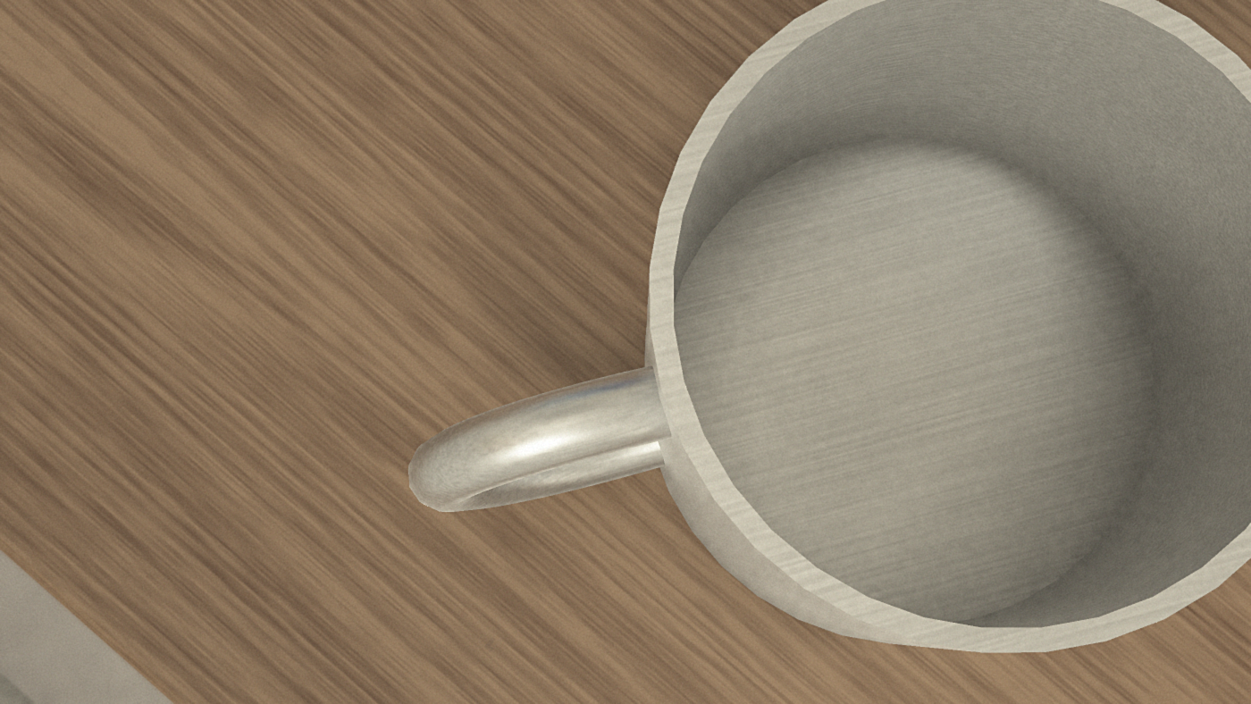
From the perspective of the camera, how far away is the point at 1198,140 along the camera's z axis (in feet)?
0.821

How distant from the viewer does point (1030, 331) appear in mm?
303

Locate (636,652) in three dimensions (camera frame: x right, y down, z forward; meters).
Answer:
(0.002, 0.050, 0.300)

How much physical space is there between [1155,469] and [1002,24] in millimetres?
83

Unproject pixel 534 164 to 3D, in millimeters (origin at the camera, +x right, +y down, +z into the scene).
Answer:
(-16, -32, 312)

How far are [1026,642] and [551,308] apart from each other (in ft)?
0.379

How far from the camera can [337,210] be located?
0.311m

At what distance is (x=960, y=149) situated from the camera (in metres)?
0.308

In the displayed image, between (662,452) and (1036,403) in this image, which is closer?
(662,452)

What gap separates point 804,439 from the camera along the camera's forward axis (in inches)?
11.85

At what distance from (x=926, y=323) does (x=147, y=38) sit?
0.471ft

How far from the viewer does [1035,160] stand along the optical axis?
300 mm

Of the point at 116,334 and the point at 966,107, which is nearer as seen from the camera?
the point at 966,107

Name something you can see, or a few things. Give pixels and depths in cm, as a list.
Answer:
- mug [937,329]: 30.4 cm

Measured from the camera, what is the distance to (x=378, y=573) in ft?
0.990

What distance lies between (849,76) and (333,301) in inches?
3.90

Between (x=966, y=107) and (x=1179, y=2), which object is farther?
(x=1179, y=2)

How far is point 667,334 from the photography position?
0.742ft
